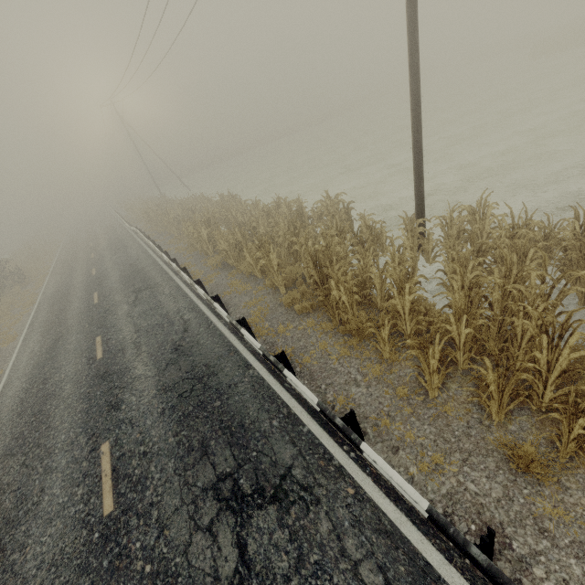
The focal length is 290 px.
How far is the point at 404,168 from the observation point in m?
18.7

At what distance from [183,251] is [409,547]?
17.1 metres

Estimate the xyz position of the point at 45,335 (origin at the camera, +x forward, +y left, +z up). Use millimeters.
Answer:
(13156, 11121, -1953)

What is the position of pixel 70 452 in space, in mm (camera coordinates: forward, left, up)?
(6648, 5038, -3646)

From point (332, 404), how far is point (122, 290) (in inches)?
513

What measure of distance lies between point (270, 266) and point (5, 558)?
26.5ft

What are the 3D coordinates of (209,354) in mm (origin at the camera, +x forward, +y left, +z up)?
(8086, 2287, -1706)

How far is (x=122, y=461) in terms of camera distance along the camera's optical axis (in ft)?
19.6

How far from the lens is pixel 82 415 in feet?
24.9

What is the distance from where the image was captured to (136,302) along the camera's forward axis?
12.8m

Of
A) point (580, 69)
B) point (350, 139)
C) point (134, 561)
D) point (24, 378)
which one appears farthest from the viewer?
point (350, 139)

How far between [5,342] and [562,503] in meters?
21.2

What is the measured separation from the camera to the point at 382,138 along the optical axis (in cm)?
2973

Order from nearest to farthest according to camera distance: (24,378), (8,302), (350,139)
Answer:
(24,378) < (8,302) < (350,139)

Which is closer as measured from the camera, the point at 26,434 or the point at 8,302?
the point at 26,434

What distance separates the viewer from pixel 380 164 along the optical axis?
71.2 feet

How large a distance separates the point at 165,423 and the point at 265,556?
3.54 metres

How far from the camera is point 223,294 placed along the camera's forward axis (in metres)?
11.2

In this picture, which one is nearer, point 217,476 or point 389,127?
point 217,476

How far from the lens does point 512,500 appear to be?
378 cm

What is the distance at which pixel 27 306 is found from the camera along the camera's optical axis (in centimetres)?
1866
